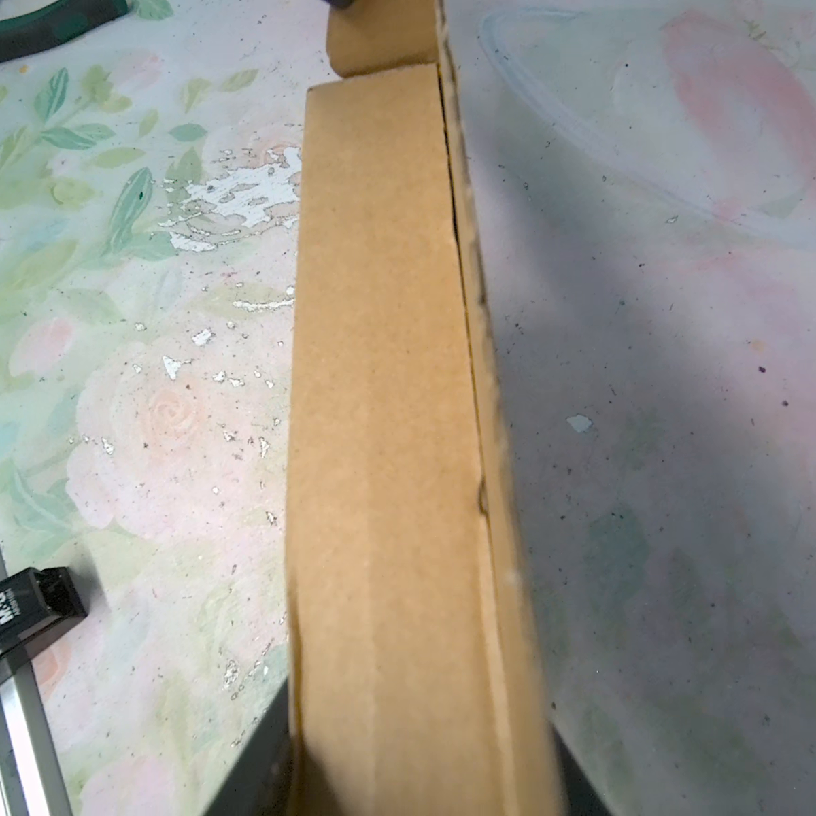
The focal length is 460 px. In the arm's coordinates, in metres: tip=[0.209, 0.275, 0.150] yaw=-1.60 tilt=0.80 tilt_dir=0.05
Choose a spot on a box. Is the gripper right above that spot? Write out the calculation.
Box: pixel (419, 726)
Where the gripper would land: (392, 690)
Offset right in the picture ≈ 0.006 m
Offset up in the picture ≈ -0.001 m
Picture right, in the arm's axes = (cos(yaw), sin(yaw)) = (cos(-1.60), sin(-1.60)) = (-0.029, -1.000)
Picture up, in the arm's axes = (-sin(yaw), cos(yaw)) = (1.000, -0.029)
Move = offset right × picture right + offset up × picture up = 0.006 × (-0.029, -1.000) + (-0.001) × (1.000, -0.029) = (-0.001, -0.006) m
Target = tip + move = (0.209, 0.275) + (-0.001, -0.006) = (0.208, 0.269) m
Distance to move = √((-0.001)² + (-0.006)²) = 0.006 m
Lined up (within 0.02 m)? 0.006 < 0.02, so yes
